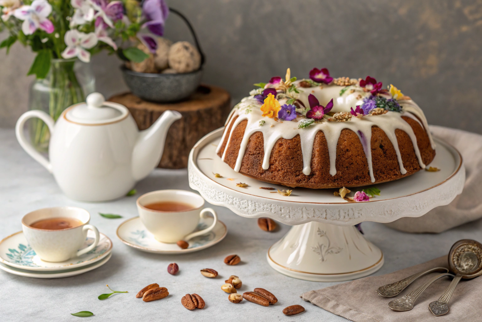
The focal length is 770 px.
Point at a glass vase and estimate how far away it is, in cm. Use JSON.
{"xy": [58, 95], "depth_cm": 120.6}
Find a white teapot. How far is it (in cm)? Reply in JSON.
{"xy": [99, 147], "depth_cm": 108.0}
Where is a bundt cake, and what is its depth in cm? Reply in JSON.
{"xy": [326, 132], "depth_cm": 86.9}
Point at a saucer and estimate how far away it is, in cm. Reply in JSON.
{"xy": [153, 246], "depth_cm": 97.4}
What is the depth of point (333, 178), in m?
0.866
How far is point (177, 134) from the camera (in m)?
1.259
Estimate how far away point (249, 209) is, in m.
0.852
